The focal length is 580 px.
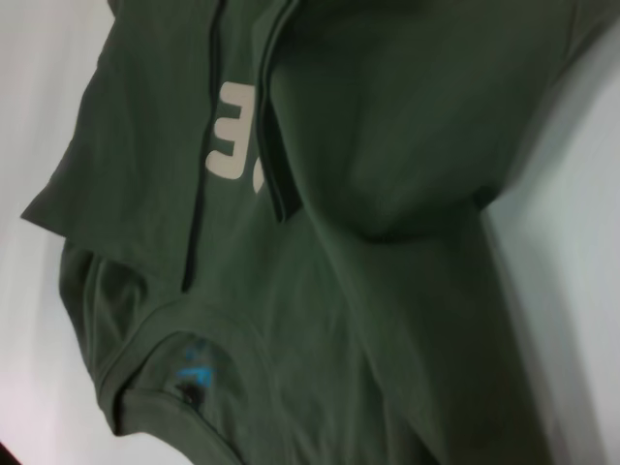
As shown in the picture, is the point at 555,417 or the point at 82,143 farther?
the point at 82,143

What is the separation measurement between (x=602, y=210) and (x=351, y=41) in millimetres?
112

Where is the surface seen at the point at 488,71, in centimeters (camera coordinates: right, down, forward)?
(6.0, -5.7, 20.6)

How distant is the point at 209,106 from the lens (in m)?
0.347

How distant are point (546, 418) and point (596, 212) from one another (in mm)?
70

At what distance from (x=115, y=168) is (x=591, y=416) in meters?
0.321

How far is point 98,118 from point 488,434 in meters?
0.329

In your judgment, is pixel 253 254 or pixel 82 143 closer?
pixel 253 254

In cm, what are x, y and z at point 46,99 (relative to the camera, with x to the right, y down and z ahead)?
(-24.9, -12.7, 55.0)

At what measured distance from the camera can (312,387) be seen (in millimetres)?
266

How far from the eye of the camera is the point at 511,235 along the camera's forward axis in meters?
0.212

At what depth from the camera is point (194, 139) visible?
0.355m

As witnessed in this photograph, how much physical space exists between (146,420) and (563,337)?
26.1 centimetres

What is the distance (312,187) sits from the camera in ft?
0.684

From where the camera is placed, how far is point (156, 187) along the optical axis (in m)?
0.375

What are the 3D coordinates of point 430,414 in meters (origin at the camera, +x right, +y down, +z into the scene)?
(0.038, 0.059, 0.194)

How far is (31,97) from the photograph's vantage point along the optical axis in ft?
1.906

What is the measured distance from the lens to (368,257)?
201 millimetres

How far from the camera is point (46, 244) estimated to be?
1.709 feet

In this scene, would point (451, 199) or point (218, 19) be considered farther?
point (218, 19)

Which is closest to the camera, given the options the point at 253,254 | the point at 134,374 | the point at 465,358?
the point at 465,358

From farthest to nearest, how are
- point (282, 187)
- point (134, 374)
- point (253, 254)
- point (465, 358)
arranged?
point (134, 374) → point (253, 254) → point (282, 187) → point (465, 358)

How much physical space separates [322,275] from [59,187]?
0.244 meters
